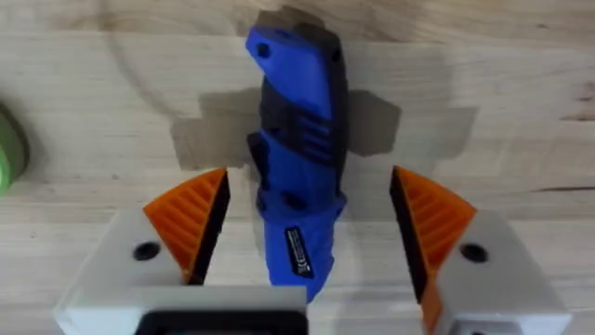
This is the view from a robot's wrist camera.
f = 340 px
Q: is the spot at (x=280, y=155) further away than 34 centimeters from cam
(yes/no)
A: no
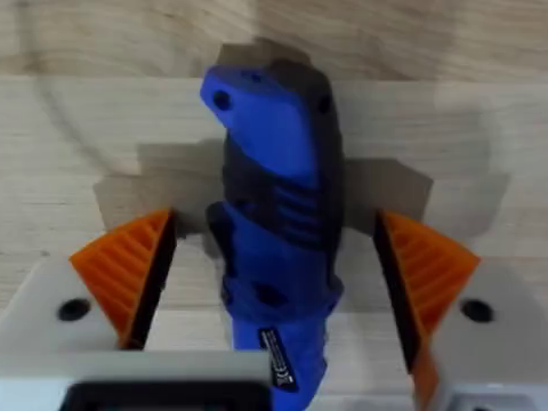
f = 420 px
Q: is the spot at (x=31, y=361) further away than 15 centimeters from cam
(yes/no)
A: no
